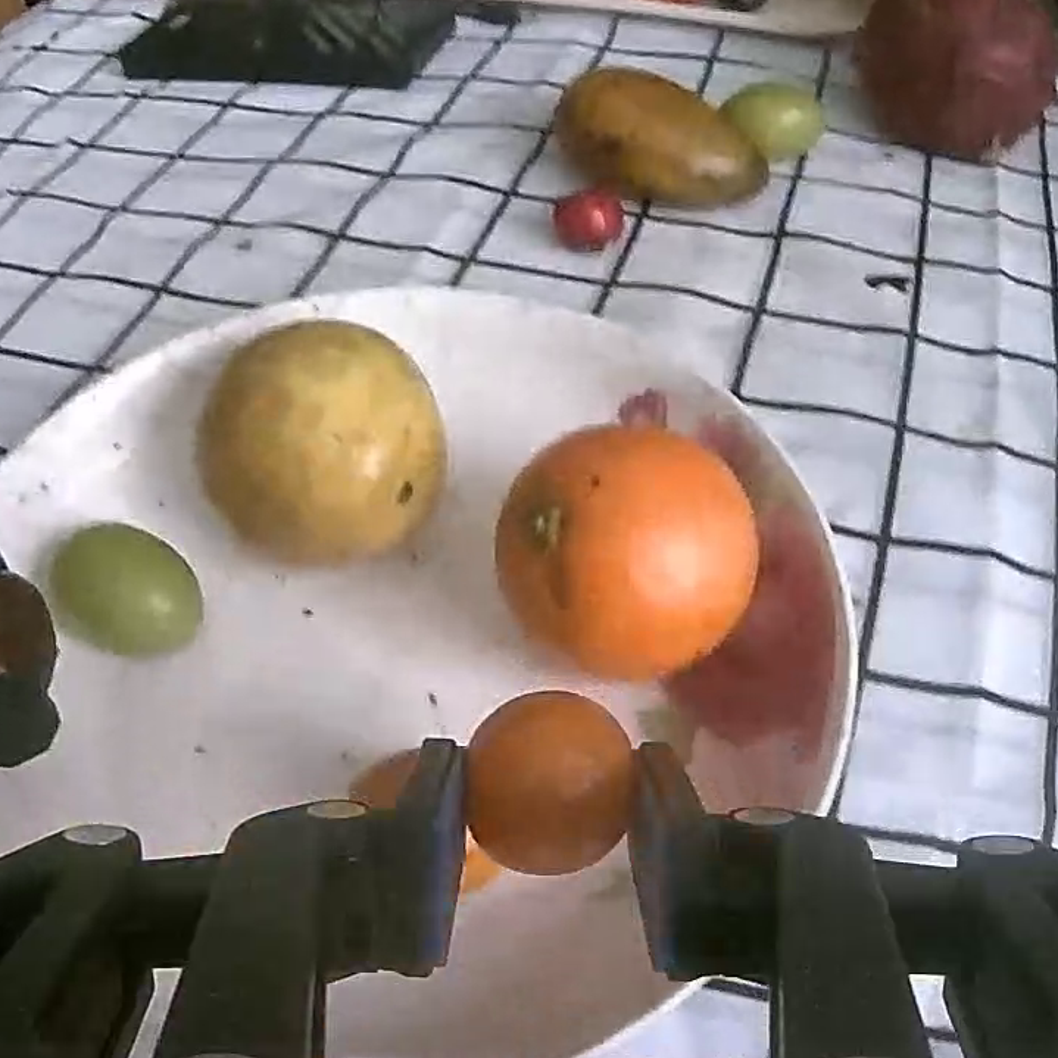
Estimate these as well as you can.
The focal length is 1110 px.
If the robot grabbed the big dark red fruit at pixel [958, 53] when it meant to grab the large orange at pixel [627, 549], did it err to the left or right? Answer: right
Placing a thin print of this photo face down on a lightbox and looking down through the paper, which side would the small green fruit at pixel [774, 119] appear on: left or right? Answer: left
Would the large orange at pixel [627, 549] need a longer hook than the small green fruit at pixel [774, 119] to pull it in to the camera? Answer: no
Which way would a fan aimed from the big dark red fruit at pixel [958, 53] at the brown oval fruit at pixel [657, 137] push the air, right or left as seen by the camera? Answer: left
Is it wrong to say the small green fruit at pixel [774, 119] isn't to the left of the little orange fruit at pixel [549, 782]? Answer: no
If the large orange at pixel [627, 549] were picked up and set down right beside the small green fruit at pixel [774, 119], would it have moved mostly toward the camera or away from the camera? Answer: away from the camera
